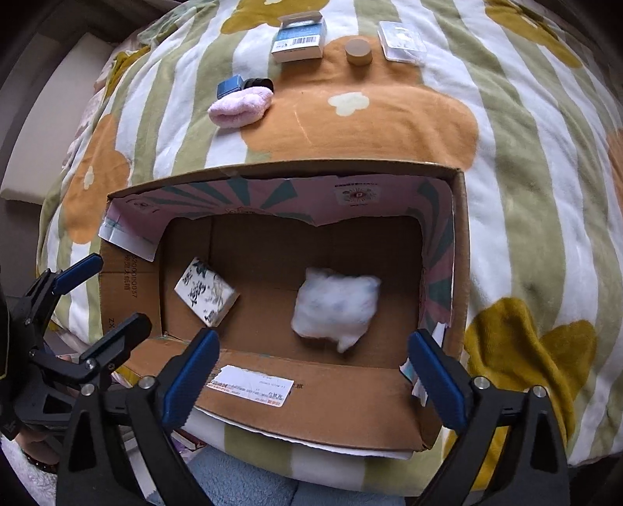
camera proximity pixel (403, 111) vs pixel (203, 227): pixel (403, 111)
pixel (451, 209) distance from viewpoint: 114 mm
lens-to-pixel (352, 134) distance: 207 mm
